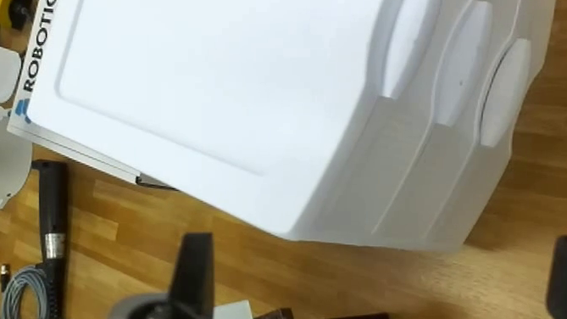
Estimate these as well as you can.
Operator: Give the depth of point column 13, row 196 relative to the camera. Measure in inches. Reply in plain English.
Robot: In this image, the depth of point column 13, row 196 is roughly 43.8 inches.
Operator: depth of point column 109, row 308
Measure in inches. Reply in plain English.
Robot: Measured from the camera, point column 109, row 308 is 35.8 inches away.
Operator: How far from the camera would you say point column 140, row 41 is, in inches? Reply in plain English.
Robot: The camera is separated from point column 140, row 41 by 19.3 inches.
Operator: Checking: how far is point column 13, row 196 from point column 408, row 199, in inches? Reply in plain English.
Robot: The distance of point column 13, row 196 from point column 408, row 199 is about 35.1 inches.
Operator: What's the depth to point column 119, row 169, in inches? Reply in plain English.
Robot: The camera is separated from point column 119, row 169 by 31.3 inches.
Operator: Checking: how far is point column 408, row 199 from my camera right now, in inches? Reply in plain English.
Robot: The camera is separated from point column 408, row 199 by 17.0 inches.
